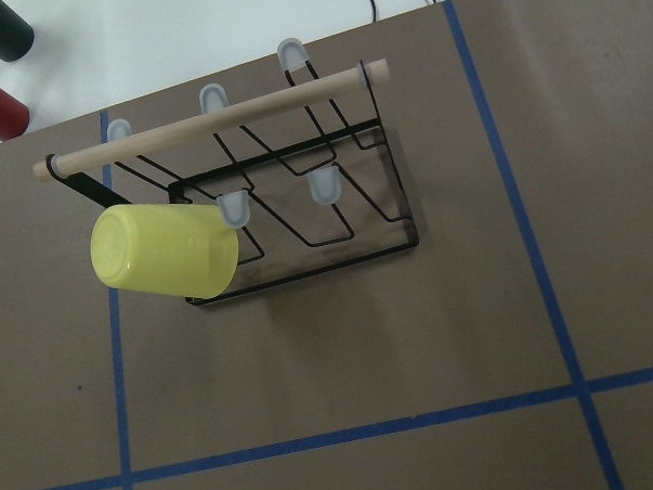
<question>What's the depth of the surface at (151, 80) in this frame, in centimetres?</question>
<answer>72.0 cm</answer>
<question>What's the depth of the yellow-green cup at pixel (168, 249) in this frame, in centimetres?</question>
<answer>34.5 cm</answer>
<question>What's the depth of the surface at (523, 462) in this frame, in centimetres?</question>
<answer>39.1 cm</answer>
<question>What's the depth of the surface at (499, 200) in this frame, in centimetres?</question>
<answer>45.1 cm</answer>
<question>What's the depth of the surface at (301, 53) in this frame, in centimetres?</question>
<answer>35.1 cm</answer>
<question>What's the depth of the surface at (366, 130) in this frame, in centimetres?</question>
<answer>49.7 cm</answer>
